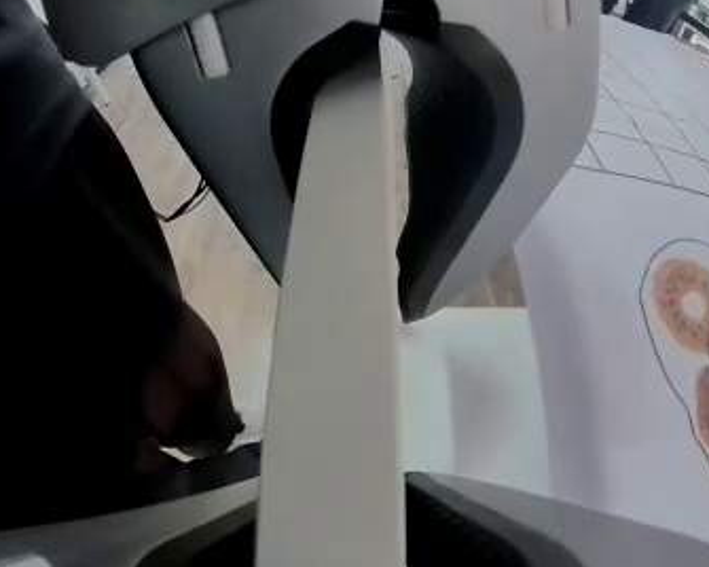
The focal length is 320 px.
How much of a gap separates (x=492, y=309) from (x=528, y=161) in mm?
84

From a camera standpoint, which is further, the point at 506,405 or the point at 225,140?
the point at 506,405

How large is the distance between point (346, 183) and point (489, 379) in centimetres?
10.3

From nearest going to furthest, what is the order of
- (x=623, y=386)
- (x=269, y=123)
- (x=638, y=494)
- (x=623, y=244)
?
(x=269, y=123) < (x=638, y=494) < (x=623, y=386) < (x=623, y=244)

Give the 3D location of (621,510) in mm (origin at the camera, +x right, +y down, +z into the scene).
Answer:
(110, 91, 87)

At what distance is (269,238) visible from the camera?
0.086m

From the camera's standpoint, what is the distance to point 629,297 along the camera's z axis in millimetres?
135

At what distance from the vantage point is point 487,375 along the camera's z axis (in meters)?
0.127

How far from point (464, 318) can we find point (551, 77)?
0.341ft

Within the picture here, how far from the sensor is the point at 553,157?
71 mm

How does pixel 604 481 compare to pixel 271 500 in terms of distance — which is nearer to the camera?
pixel 271 500

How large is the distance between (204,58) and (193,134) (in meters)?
0.017

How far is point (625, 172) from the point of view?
18.0cm

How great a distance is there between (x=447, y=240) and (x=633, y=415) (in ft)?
0.399

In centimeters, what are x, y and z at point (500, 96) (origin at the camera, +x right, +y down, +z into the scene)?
(3.2, -4.2, 6.2)

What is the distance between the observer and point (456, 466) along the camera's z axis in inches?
4.34

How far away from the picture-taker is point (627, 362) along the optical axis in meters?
0.119

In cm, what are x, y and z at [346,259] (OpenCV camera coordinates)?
(-0.2, -0.5, 6.2)

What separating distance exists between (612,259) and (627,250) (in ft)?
0.049

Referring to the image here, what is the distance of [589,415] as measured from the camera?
0.110 m

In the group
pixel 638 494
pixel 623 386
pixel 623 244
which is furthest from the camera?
pixel 623 244

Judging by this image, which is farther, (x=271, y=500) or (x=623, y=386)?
(x=623, y=386)

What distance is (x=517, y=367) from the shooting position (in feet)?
0.416
